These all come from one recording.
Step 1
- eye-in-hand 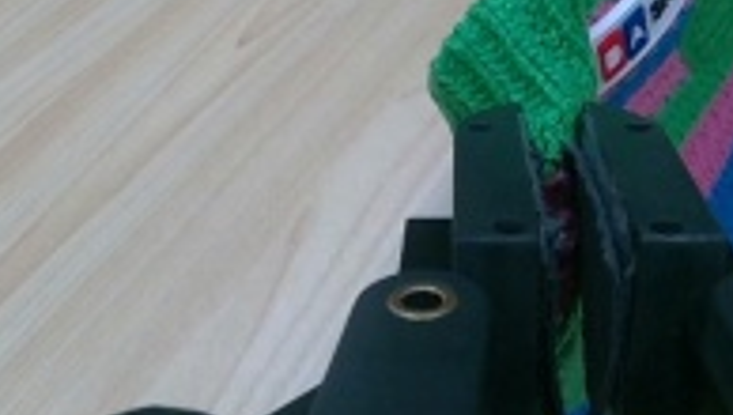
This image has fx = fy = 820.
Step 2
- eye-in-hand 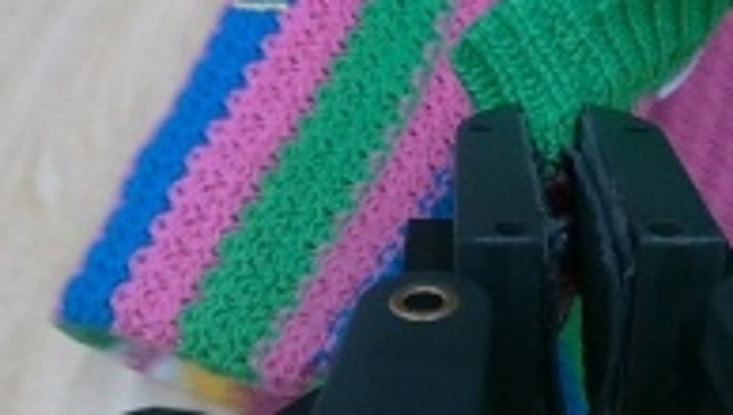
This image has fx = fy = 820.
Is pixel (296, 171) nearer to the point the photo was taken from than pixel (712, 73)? Yes
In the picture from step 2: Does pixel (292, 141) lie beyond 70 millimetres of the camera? Yes
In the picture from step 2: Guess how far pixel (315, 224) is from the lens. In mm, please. Looks like 133 millimetres.
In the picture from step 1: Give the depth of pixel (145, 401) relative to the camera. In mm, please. Pixel (145, 401) sits about 204 millimetres away.
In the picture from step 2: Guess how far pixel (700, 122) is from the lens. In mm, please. Estimated at 159 millimetres.
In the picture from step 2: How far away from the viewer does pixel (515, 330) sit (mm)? I'd estimate 80 millimetres.
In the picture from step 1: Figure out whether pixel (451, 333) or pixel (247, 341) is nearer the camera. Pixel (451, 333) is closest.
